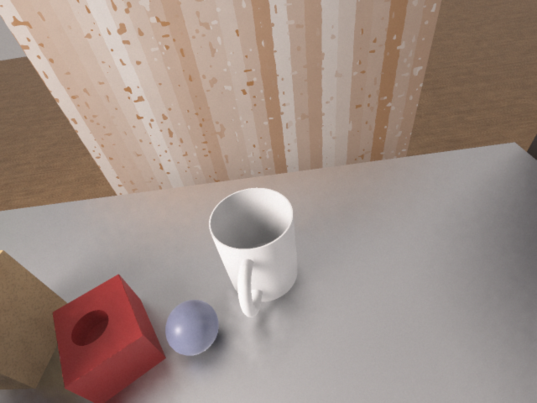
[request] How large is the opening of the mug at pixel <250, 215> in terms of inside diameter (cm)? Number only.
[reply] 6.8
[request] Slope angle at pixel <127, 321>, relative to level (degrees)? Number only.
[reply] 0
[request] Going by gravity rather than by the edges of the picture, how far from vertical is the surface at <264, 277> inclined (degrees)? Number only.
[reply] 1
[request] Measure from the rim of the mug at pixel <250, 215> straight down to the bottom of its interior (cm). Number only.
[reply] 7.8
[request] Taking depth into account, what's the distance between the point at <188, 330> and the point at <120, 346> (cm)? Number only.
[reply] 4.8
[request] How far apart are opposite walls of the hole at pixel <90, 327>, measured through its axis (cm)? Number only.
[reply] 2.8
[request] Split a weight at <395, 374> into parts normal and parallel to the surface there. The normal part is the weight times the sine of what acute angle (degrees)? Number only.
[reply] 90
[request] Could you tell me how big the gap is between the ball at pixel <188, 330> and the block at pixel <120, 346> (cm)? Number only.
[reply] 1.0
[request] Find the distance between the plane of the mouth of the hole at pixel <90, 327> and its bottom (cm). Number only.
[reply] 1.8
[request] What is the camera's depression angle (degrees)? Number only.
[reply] 43
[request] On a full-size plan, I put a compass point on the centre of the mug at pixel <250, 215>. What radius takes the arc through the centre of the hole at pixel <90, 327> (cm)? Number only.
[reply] 14.7
